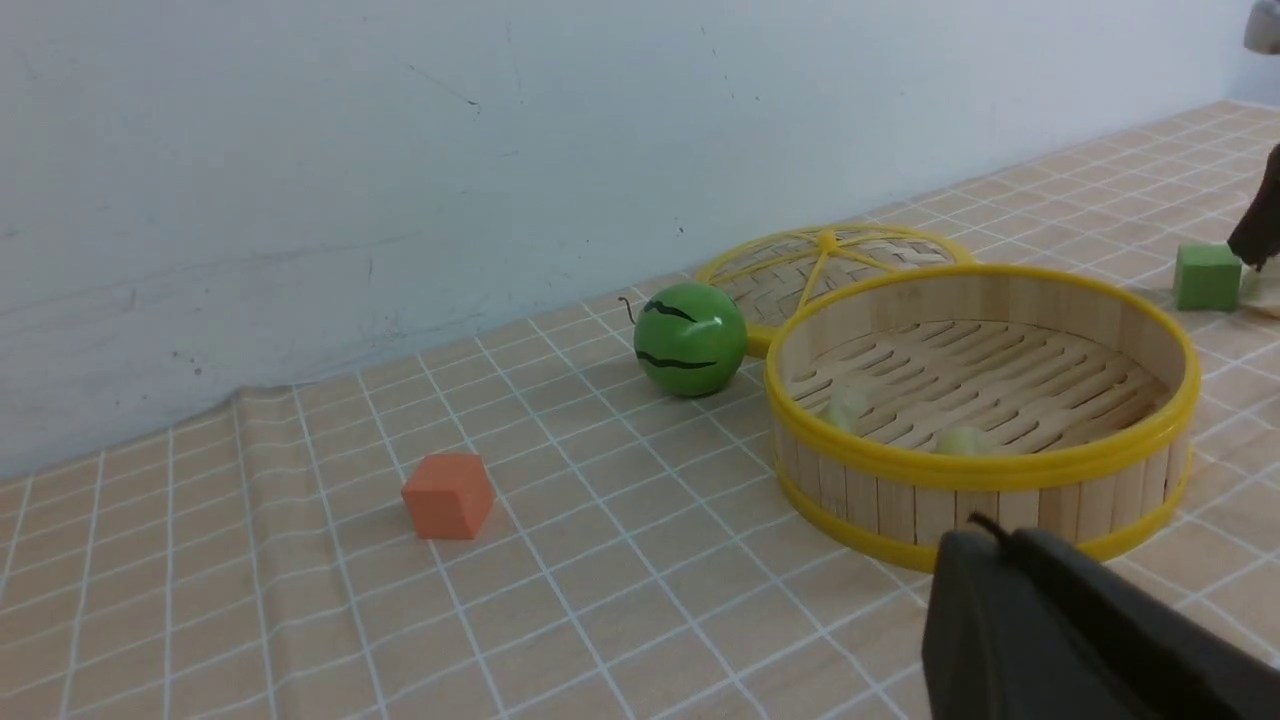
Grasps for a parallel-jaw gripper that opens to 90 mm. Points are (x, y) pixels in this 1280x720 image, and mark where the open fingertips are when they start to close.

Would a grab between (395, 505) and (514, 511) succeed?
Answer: Yes

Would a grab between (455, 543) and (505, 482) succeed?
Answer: Yes

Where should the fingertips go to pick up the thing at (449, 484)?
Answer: [[389, 511], [520, 506]]

